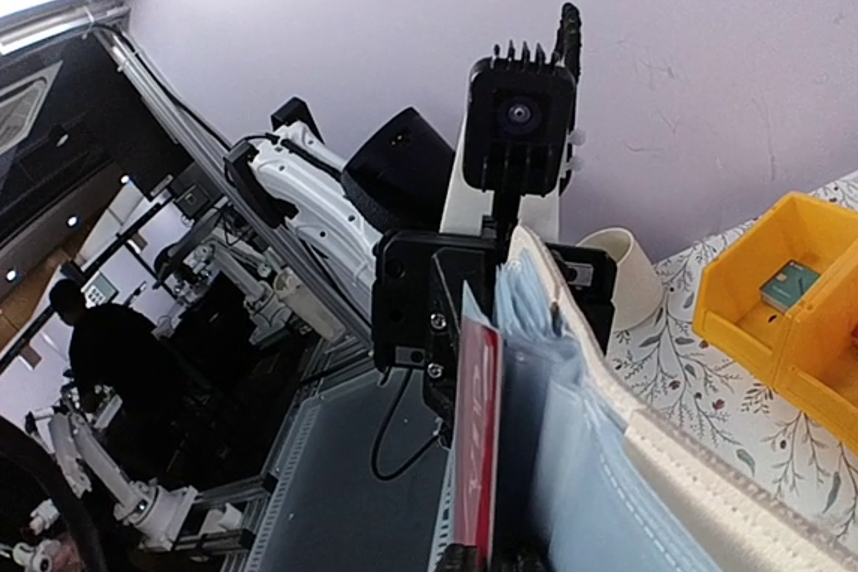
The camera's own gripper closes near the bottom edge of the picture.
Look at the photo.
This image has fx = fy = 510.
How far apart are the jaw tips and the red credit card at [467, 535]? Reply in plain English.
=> From the fingertips, the distance to the red credit card at [467, 535] comes to 16 millimetres.
